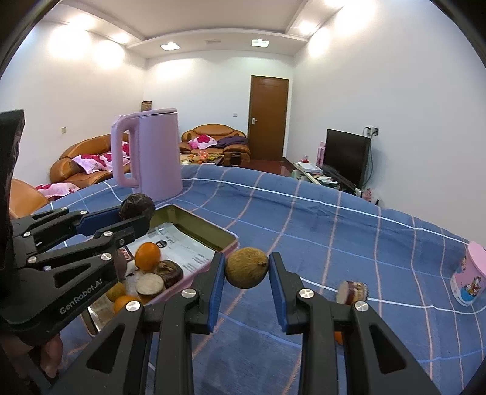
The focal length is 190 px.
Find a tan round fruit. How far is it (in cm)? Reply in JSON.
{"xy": [247, 266], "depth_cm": 10.8}
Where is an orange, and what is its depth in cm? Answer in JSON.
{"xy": [147, 255], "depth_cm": 20.9}
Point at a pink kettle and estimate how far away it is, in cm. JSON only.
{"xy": [154, 131], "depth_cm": 34.5}
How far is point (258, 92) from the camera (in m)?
3.643
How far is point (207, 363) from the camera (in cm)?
12.0
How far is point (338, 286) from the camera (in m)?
0.212
